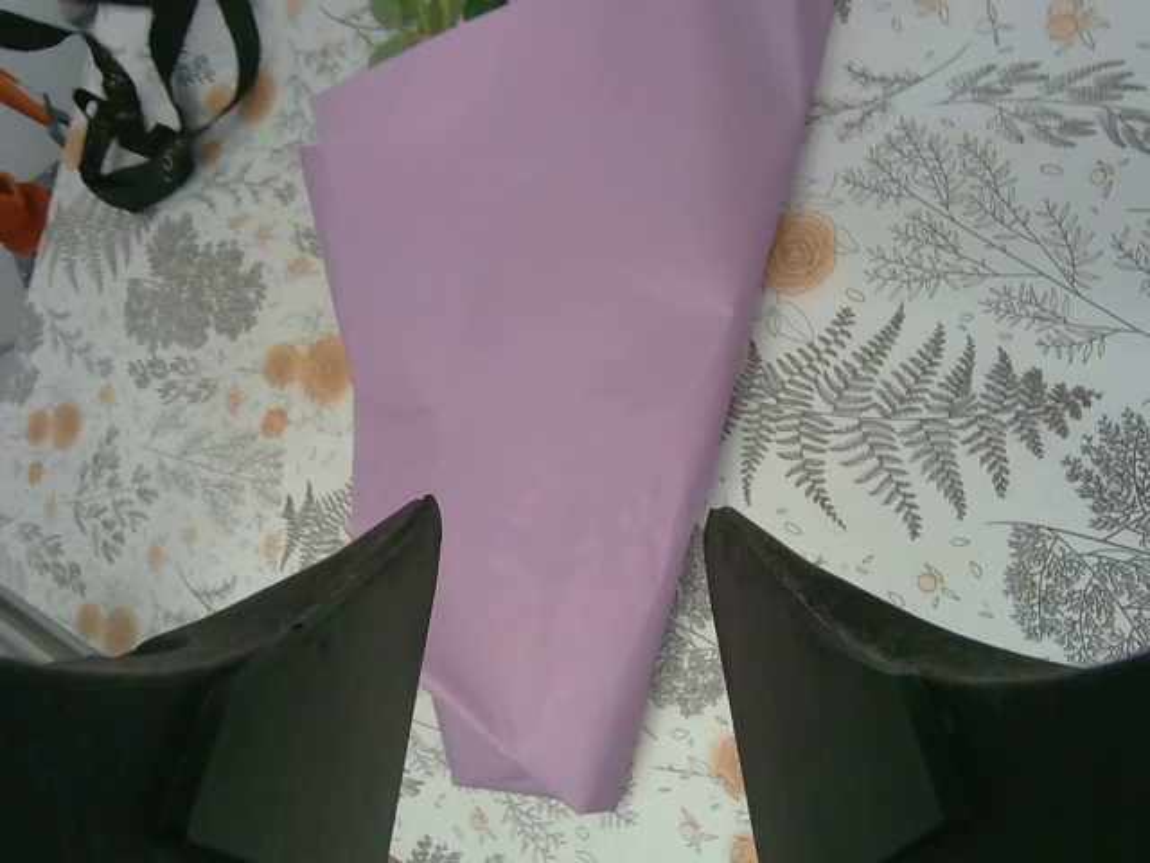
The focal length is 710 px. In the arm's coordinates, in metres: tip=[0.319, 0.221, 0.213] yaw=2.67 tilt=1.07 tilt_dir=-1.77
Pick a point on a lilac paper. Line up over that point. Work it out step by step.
Lilac paper: at (548, 189)
Where the gripper would land: (764, 522)
Error right in the picture ≈ -0.090 m
Error up in the picture ≈ 0.161 m
Picture right, in the arm's axes = (cos(yaw), sin(yaw)) = (cos(2.67), sin(2.67)) = (-0.891, 0.454)
Picture up, in the arm's axes = (-sin(yaw), cos(yaw)) = (-0.454, -0.891)
Move = error right × picture right + error up × picture up = -0.090 × (-0.891, 0.454) + 0.161 × (-0.454, -0.891) = (0.007, -0.184) m
Target = tip + move = (0.319, 0.221) + (0.007, -0.184) = (0.326, 0.037) m
Length of the move = √(0.007² + (-0.184)²) = 0.184 m
Lined up already (within 0.02 m)? 0.184 ≥ 0.02, so no
